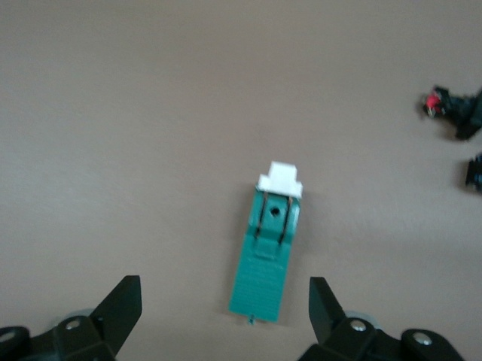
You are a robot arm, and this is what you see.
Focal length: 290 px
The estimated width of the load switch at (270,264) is four centimetres.
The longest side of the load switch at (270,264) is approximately fourteen centimetres.
